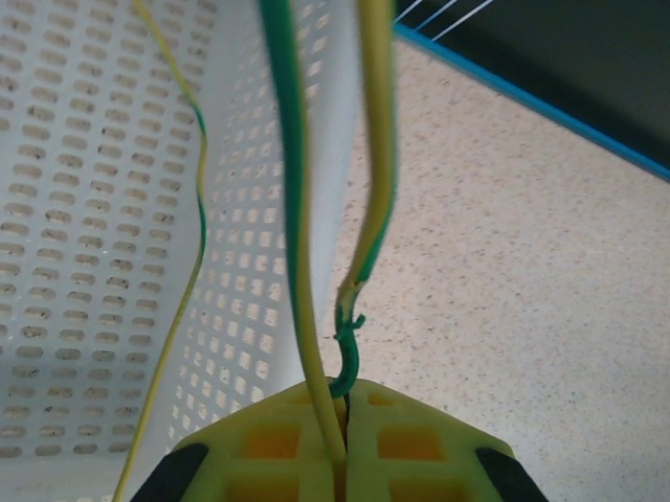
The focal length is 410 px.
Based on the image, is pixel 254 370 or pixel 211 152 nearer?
pixel 254 370

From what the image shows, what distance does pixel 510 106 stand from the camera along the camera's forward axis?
0.35 metres

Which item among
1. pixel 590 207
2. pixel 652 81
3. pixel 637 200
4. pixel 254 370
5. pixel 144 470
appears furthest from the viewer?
pixel 637 200

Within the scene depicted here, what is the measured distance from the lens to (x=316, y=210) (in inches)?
6.12

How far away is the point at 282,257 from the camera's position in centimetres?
16.8

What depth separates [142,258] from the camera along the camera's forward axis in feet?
0.72

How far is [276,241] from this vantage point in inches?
6.78

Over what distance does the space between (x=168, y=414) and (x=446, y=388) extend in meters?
0.21

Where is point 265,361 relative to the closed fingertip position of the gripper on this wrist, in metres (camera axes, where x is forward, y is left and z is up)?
(0.070, 0.029, -0.010)

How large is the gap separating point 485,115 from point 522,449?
0.30 metres

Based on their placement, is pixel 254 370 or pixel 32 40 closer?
pixel 254 370

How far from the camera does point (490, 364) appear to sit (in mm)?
348

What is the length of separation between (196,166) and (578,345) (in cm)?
39.5

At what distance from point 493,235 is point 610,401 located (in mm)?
254

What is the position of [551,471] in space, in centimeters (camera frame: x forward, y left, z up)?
(38.9, -20.9, -21.3)

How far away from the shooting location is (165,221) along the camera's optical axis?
226 millimetres

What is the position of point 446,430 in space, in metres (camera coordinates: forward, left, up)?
(0.068, -0.019, -0.030)

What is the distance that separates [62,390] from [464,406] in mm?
283

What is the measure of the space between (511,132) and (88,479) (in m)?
0.39

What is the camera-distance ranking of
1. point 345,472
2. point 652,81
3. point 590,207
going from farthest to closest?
point 590,207 → point 652,81 → point 345,472

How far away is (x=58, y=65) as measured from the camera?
198 mm

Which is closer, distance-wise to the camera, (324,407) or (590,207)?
(324,407)

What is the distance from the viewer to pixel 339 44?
16.1cm

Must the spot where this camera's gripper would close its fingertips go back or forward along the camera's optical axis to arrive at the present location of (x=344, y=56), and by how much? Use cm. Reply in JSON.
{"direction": "forward", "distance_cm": 6.8}

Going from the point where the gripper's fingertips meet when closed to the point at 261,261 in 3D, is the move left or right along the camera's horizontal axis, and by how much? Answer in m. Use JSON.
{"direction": "left", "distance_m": 0.034}

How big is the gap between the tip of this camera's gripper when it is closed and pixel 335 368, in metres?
0.19

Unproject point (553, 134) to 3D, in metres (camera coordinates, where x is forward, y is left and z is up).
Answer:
(0.381, -0.206, 0.110)
